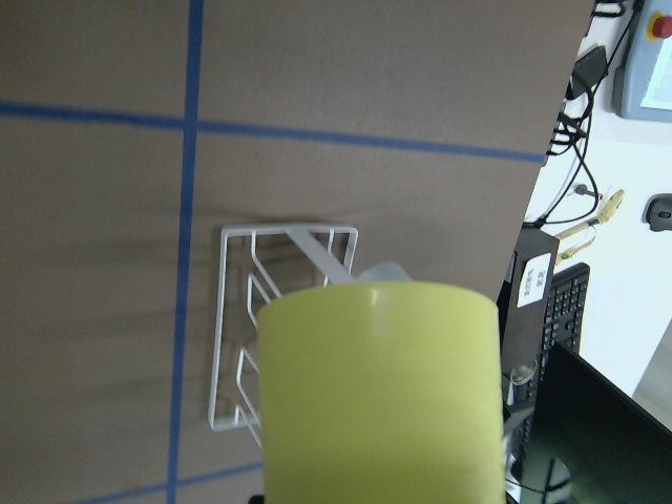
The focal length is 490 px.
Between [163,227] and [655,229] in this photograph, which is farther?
[655,229]

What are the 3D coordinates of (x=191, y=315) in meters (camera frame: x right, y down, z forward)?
(-0.136, 0.061, 0.454)

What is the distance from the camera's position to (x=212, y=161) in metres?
0.402

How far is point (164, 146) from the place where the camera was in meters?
0.381

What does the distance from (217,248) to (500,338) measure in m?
0.497

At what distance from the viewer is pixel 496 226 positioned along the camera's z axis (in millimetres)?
578

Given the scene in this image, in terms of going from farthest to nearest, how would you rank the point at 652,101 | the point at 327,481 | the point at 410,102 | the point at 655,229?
1. the point at 655,229
2. the point at 652,101
3. the point at 410,102
4. the point at 327,481

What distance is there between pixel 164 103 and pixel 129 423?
30.9cm

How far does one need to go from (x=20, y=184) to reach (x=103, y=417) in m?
0.234

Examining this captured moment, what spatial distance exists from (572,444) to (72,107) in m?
0.727

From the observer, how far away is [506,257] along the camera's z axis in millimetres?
610

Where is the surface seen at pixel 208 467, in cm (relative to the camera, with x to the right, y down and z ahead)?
(-14.5, 24.4, 54.5)

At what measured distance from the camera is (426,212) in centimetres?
52.3

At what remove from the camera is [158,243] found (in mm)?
411

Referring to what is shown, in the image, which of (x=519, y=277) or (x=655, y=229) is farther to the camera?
(x=655, y=229)

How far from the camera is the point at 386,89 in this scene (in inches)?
17.41

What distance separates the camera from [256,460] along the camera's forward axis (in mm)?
575

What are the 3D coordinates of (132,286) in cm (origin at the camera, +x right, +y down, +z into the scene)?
(-17.6, 3.1, 41.7)

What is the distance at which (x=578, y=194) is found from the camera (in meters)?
0.765

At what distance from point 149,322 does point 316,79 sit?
26.1 centimetres

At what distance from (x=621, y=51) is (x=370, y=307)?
734 millimetres

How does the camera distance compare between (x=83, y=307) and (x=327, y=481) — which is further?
(x=83, y=307)

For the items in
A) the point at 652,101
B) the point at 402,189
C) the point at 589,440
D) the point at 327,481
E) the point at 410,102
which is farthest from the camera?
the point at 652,101
